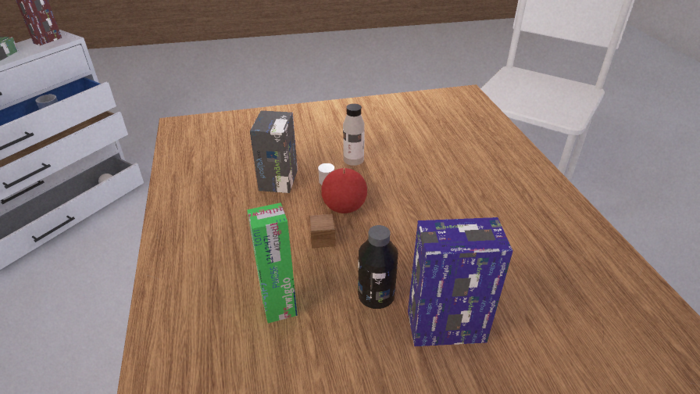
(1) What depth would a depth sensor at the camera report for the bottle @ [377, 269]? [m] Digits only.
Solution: 0.687
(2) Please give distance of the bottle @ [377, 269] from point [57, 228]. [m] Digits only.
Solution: 1.737
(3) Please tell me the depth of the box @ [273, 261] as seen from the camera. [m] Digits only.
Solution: 0.648
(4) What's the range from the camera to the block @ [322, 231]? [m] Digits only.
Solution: 0.818
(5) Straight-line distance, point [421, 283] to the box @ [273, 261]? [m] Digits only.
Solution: 0.193
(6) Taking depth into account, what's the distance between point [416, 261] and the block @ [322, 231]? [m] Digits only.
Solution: 0.217
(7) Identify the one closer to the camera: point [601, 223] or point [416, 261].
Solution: point [416, 261]
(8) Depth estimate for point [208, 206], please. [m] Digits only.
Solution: 0.929
